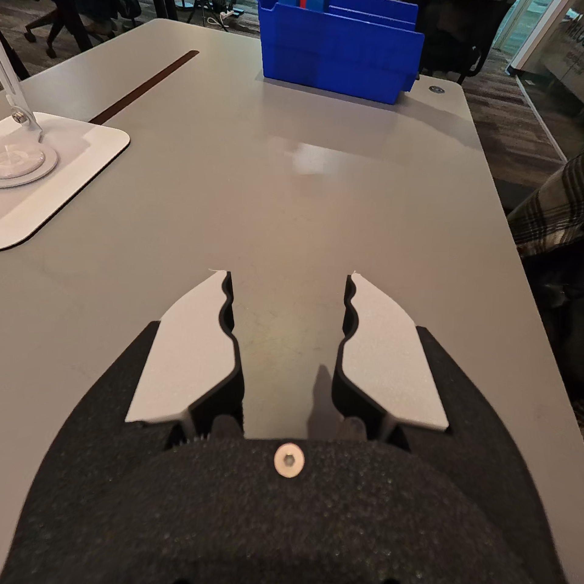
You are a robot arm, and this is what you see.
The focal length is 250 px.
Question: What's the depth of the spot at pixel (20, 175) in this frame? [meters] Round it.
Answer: Roughly 0.27 m.

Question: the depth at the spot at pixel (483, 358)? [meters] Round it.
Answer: The camera is 0.22 m from the spot at pixel (483, 358).

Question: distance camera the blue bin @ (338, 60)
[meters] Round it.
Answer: The blue bin @ (338, 60) sits about 0.44 m away.

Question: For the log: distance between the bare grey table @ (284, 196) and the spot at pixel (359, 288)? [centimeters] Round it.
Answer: That's roughly 23 cm.

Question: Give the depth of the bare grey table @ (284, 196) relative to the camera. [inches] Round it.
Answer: 12 in.

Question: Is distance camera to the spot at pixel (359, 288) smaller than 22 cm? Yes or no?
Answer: Yes.

